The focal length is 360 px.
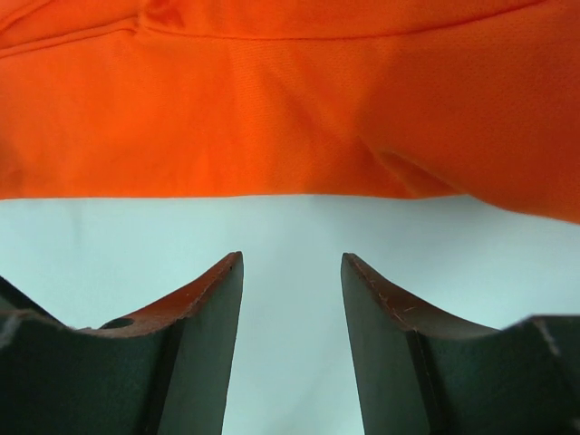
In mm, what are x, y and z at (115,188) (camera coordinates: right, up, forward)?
(-131, 23, 259)

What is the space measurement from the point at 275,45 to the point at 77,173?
0.195 m

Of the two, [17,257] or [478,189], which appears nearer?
[478,189]

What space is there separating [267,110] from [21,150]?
233mm

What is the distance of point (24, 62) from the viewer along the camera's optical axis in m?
0.235

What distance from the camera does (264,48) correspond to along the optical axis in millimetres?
166

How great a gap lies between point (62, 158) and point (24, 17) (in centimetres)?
9.3

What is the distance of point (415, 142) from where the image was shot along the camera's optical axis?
15.4 cm

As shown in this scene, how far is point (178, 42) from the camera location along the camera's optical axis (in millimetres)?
182

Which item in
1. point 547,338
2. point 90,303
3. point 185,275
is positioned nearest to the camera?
point 547,338

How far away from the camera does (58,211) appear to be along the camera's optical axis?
0.307m

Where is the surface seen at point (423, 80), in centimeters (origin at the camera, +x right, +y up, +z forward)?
(5.3, 5.8, 14.5)

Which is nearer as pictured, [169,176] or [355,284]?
[355,284]

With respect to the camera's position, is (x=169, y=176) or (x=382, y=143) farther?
(x=169, y=176)

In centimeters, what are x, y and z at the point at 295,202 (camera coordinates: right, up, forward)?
(0.1, 1.0, 20.3)

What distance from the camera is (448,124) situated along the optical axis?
0.147 metres

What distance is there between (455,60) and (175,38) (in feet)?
0.445

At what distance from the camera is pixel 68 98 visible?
238mm

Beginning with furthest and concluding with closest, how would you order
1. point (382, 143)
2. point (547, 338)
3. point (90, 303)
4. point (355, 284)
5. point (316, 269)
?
point (90, 303)
point (316, 269)
point (382, 143)
point (355, 284)
point (547, 338)

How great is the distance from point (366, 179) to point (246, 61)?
0.083m

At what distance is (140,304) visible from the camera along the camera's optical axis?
0.317 m

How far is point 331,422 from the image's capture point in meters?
0.277

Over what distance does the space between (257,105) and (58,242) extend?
0.863 feet
